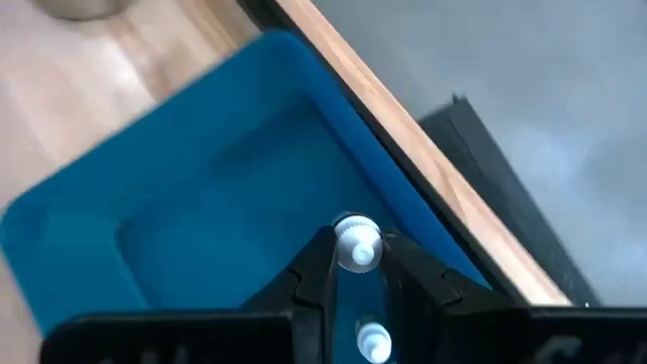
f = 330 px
how far is it the spot at (546,243) to the spot at (199,187)
(in centimeters)
approximately 53.9 cm

In this picture, how far from the camera is the spot at (606,105), in centimeters?
approximately 105.3 cm

What's the distance to the spot at (580,123) from the camera position, in centimeters?
approximately 104.8 cm

